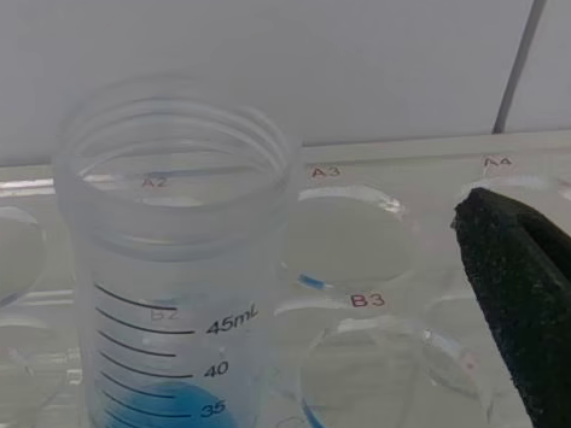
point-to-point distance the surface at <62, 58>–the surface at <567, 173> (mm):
175
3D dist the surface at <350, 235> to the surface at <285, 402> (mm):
61
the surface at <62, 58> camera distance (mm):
259
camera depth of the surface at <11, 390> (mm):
204
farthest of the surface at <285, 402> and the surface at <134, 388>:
surface at <285, 402>
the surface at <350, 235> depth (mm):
246
